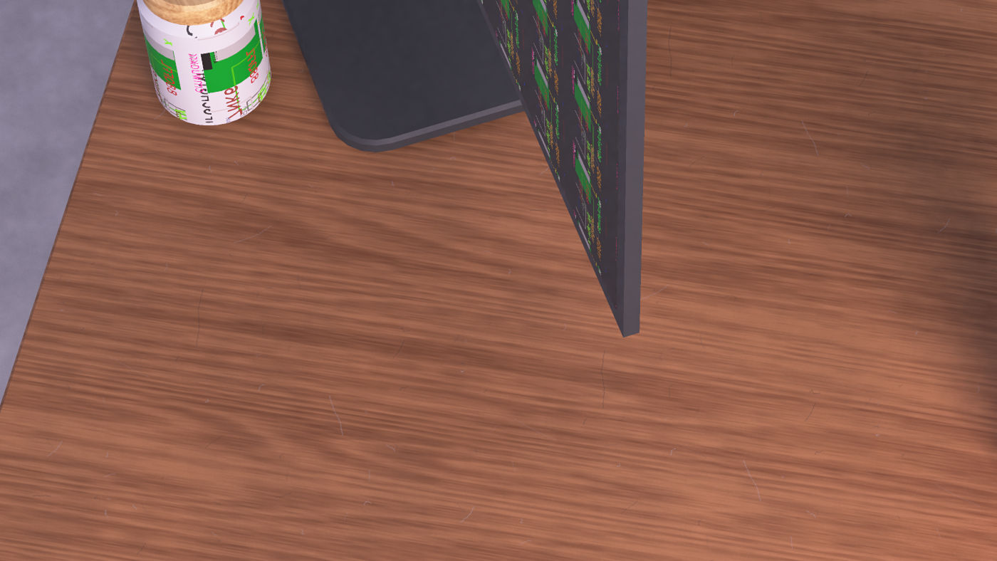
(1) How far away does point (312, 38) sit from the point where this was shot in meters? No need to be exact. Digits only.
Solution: 1.5
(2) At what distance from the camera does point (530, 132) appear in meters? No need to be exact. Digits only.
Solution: 1.5
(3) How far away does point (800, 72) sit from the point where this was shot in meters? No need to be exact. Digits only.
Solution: 1.5
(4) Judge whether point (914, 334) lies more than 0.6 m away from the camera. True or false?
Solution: True.
